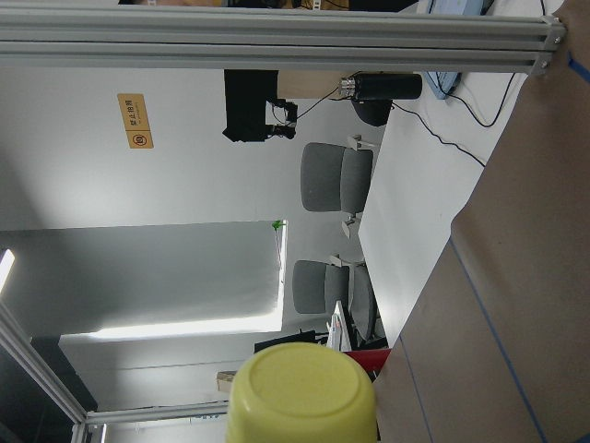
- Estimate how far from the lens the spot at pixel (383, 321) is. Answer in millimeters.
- 1580 millimeters
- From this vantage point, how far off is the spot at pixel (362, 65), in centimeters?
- 51.7 centimeters
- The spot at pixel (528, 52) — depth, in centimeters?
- 53.5 centimeters
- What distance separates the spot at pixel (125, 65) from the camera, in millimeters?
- 492 millimeters
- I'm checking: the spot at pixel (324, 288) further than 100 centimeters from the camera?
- yes
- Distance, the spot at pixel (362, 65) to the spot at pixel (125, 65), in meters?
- 0.279 meters
